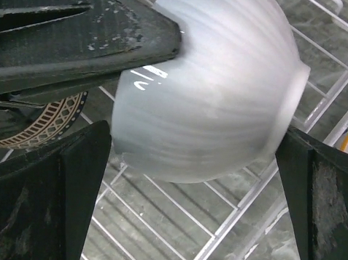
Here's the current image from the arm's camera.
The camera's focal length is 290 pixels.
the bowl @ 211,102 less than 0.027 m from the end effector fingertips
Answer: no
